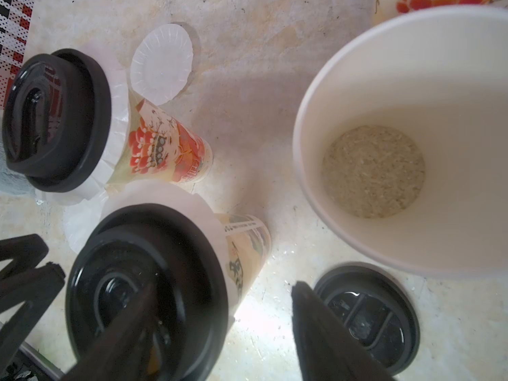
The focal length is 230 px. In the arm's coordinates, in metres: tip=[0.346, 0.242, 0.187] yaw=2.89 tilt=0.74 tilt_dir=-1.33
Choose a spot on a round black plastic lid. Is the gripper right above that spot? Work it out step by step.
Round black plastic lid: at (361, 295)
Where the gripper would land: (225, 302)
Gap right in the image ≈ 0.068 m
Gap up in the image ≈ -0.032 m (measured parallel to the ground, though from here the point appears above the landing spot)
Image right, in the arm's axes = (cos(yaw), sin(yaw)) = (cos(2.89), sin(2.89)) = (-0.969, 0.249)
Image up, in the arm's axes = (-sin(yaw), cos(yaw)) = (-0.249, -0.969)
Move = gap right * image right + gap up * image up = 0.068 * (-0.969, 0.249) + (-0.032) * (-0.249, -0.969) = (-0.058, 0.048) m
Goal = tip + move = (0.346, 0.242) + (-0.058, 0.048) = (0.288, 0.290) m
Length of the move = sqrt((-0.058)^2 + 0.048^2) = 0.075 m
Lined up (within 0.02 m)? 0.075 >= 0.02, so no
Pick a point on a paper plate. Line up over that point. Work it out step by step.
Paper plate: at (161, 64)
Where the gripper would land: (225, 302)
Gap right in the image ≈ -0.172 m
Gap up in the image ≈ 0.246 m
Image right, in the arm's axes = (cos(yaw), sin(yaw)) = (cos(2.89), sin(2.89)) = (-0.969, 0.249)
Image up, in the arm's axes = (-sin(yaw), cos(yaw)) = (-0.249, -0.969)
Move = gap right * image right + gap up * image up = -0.172 * (-0.969, 0.249) + 0.246 * (-0.249, -0.969) = (0.105, -0.281) m
Goal = tip + move = (0.346, 0.242) + (0.105, -0.281) = (0.451, -0.039) m
Length of the move = sqrt(0.105^2 + (-0.281)^2) = 0.300 m
Already lined up (within 0.02 m)? 0.300 >= 0.02, so no
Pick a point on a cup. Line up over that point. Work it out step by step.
Cup: at (442, 75)
Where the gripper would land: (225, 302)
Gap right in the image ≈ 0.093 m
Gap up in the image ≈ 0.092 m
Image right, in the arm's axes = (cos(yaw), sin(yaw)) = (cos(2.89), sin(2.89)) = (-0.969, 0.249)
Image up, in the arm's axes = (-sin(yaw), cos(yaw)) = (-0.249, -0.969)
Move = gap right * image right + gap up * image up = 0.093 * (-0.969, 0.249) + 0.092 * (-0.249, -0.969) = (-0.113, -0.066) m
Goal = tip + move = (0.346, 0.242) + (-0.113, -0.066) = (0.233, 0.176) m
Length of the move = sqrt((-0.113)^2 + (-0.066)^2) = 0.131 m
Already lined up (within 0.02 m)? 0.131 >= 0.02, so no
